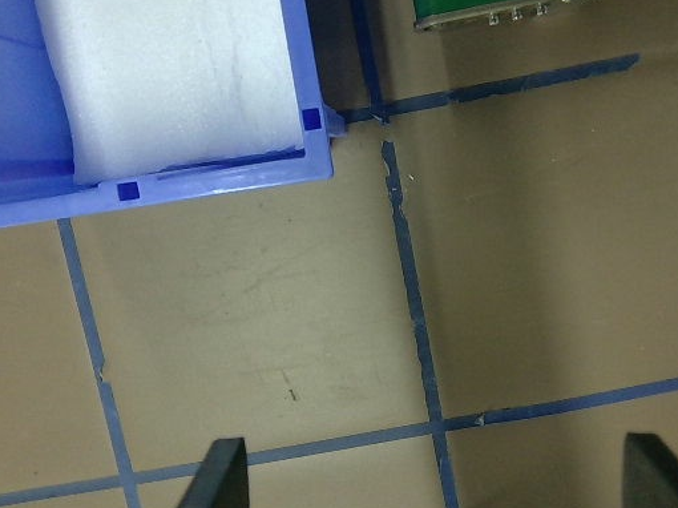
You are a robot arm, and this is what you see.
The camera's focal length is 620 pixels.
Q: Find: distance between gripper tips and the white foam sheet at pixel x=158, y=4.
[A] 347 mm
[B] 1396 mm
[C] 696 mm
A: [A]
